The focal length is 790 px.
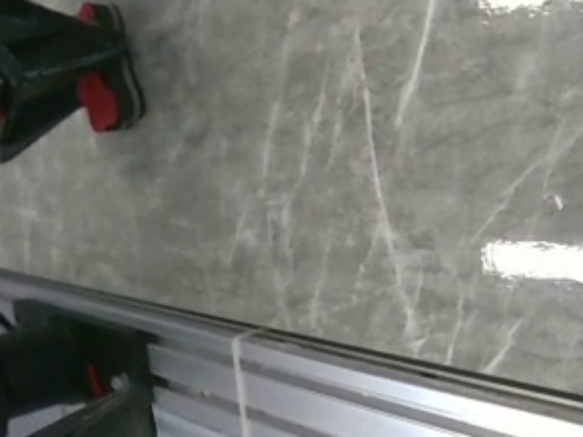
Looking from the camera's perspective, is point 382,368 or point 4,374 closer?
point 382,368

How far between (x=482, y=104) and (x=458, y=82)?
0.048 ft

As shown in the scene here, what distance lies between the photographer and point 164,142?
486 mm

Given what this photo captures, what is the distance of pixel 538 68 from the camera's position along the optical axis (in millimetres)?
284

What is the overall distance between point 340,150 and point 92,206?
0.848 ft

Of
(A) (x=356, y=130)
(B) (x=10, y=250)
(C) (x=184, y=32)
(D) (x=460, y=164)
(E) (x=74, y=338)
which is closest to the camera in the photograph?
(D) (x=460, y=164)

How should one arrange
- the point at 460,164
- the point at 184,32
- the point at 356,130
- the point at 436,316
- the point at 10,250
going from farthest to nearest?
the point at 10,250
the point at 184,32
the point at 356,130
the point at 436,316
the point at 460,164

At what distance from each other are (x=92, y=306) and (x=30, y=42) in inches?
8.61

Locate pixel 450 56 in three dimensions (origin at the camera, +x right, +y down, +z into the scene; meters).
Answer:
(0.063, -0.064, 0.314)

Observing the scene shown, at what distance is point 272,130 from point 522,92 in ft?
0.494

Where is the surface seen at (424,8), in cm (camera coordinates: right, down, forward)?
(5.4, -8.4, 32.2)

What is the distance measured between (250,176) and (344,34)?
0.332 ft

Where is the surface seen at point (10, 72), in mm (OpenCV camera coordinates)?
(-139, -72, 425)

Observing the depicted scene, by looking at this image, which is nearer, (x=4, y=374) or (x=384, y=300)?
(x=384, y=300)

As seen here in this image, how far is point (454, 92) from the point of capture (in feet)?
1.036

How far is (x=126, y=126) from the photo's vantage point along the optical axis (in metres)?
0.510

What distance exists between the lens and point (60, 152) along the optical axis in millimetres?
597

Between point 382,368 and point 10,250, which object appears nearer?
point 382,368

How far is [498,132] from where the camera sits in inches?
11.86

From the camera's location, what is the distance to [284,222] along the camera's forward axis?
1.345ft

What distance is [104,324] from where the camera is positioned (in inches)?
22.62

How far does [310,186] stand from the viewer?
0.392 m

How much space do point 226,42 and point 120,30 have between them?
0.337ft
